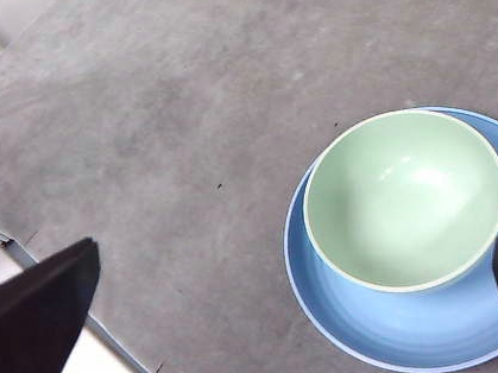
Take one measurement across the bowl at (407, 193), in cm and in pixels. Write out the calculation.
True span ~ 13.0 cm
Edges: (392, 291), (418, 109)
Span in pixels = sqrt((418 - 392)**2 + (291 - 109)**2) = 184 px
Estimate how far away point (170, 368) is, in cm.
40.8
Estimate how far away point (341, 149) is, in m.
0.405
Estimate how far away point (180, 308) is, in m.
0.435
